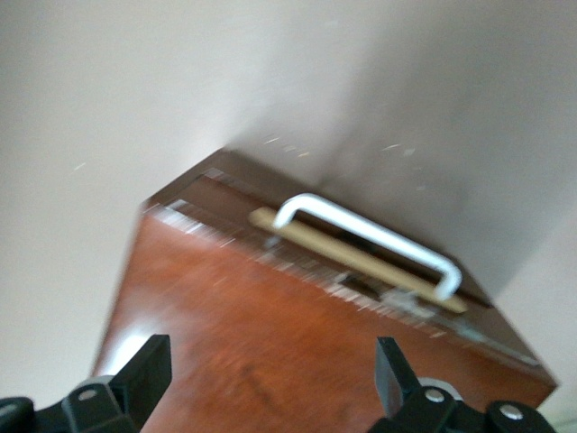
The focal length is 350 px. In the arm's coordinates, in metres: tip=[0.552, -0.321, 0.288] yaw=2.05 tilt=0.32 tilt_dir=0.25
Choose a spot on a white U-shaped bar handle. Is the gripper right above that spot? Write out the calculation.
White U-shaped bar handle: at (309, 203)
Going straight down, the gripper lands at: (285, 258)
Error right in the picture: about 0.015 m
Error up in the picture: about 0.025 m
Picture right, in the arm's axes = (cos(yaw), sin(yaw)) = (cos(2.05), sin(2.05)) = (-0.461, 0.887)
Picture up, in the arm's axes = (-sin(yaw), cos(yaw)) = (-0.887, -0.461)
Move = error right * picture right + error up * picture up = 0.015 * (-0.461, 0.887) + 0.025 * (-0.887, -0.461) = (-0.029, 0.002) m
Target = tip + move = (0.552, -0.321) + (-0.029, 0.002) = (0.523, -0.319) m
Distance to move = sqrt((-0.029)^2 + 0.002^2) = 0.029 m
Lined up (within 0.02 m)? 0.029 >= 0.02, so no
